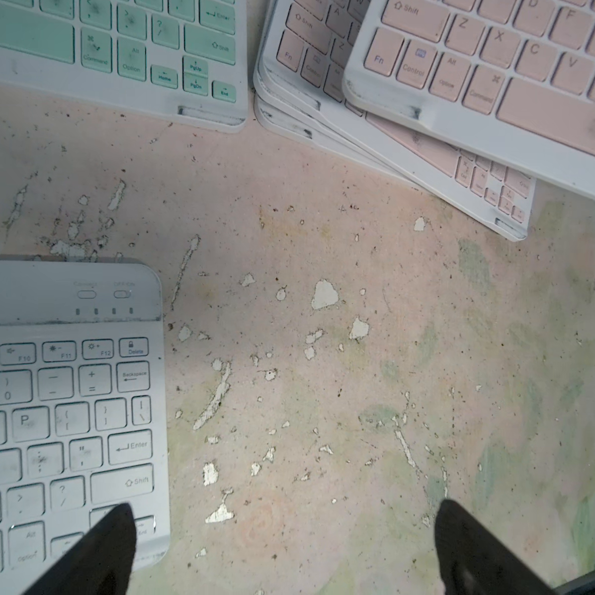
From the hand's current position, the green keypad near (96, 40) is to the left.
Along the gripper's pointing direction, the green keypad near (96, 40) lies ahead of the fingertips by 0.149 metres.
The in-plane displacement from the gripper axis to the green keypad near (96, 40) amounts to 0.098 metres left and 0.123 metres up.
